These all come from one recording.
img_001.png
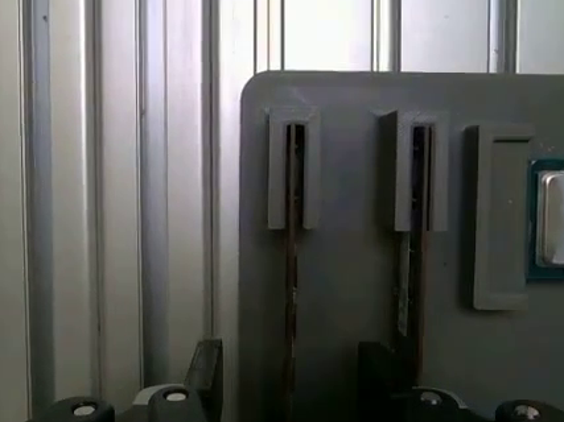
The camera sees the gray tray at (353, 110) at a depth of 16.6 centimetres.
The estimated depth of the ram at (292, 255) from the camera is 15.8 centimetres.
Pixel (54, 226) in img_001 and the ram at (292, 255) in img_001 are 8.3 centimetres apart.
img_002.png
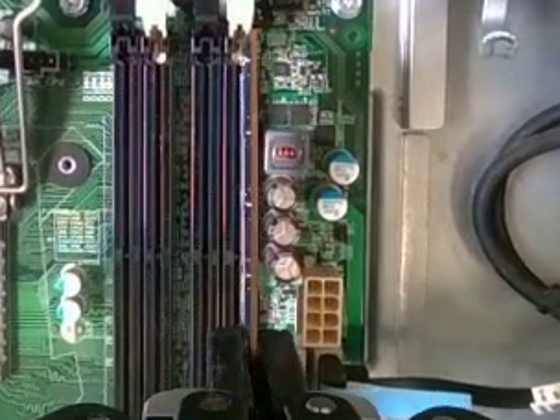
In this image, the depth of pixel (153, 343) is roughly 19.5 centimetres.
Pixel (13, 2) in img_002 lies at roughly 17.9 centimetres from the camera.
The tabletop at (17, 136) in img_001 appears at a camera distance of 17.1 centimetres.
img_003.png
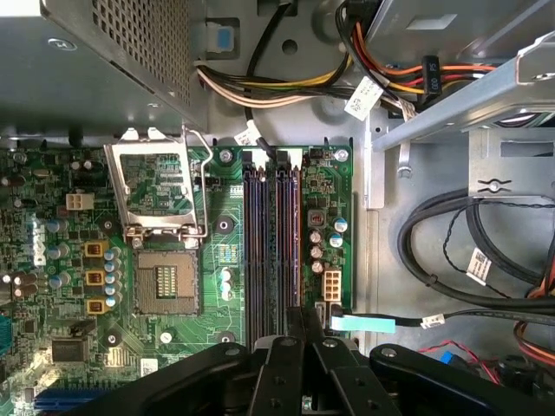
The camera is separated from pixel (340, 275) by 20.6 centimetres.
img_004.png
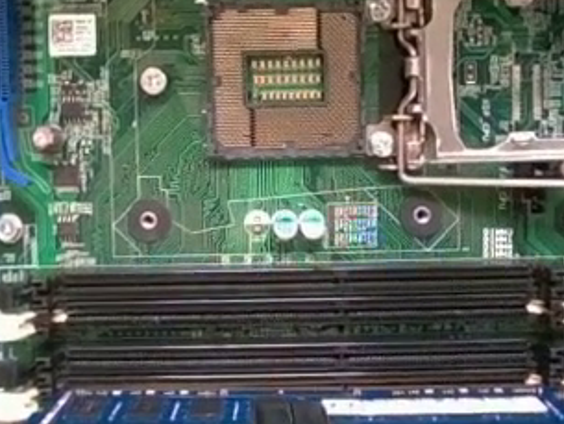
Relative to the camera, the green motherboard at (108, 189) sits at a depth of 19.9 centimetres.
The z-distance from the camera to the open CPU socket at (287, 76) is 19.7 centimetres.
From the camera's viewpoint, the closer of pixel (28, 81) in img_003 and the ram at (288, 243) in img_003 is pixel (28, 81) in img_003.
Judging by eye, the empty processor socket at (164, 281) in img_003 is 21.9 centimetres from the camera.
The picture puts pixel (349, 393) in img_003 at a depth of 8.3 centimetres.
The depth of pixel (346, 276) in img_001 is 17.0 centimetres.
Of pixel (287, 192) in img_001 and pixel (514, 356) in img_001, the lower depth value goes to pixel (287, 192) in img_001.
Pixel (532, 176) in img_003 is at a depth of 16.9 centimetres.
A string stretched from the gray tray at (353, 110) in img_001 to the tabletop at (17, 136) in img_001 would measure 11.2 centimetres.
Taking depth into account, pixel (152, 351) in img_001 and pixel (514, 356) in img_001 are 12.1 centimetres apart.
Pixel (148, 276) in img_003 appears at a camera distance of 21.8 centimetres.
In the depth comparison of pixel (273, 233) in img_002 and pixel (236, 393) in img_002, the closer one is pixel (236, 393) in img_002.
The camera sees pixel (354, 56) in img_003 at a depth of 16.7 centimetres.
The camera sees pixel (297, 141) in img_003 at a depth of 22.3 centimetres.
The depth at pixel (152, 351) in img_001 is 17.9 centimetres.
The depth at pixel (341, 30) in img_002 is 19.2 centimetres.
